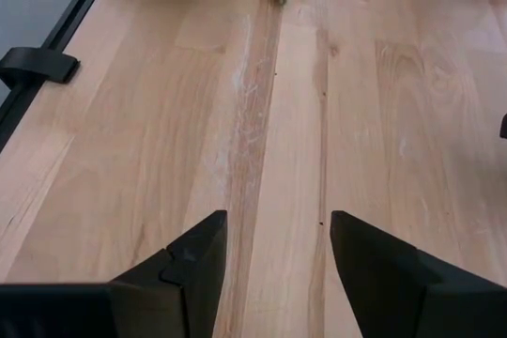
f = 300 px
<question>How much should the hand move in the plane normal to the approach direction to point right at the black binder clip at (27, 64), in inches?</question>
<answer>7.4 inches to the left, 2.0 inches up.</answer>
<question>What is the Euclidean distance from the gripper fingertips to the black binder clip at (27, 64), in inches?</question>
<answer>Roughly 9.9 inches.</answer>
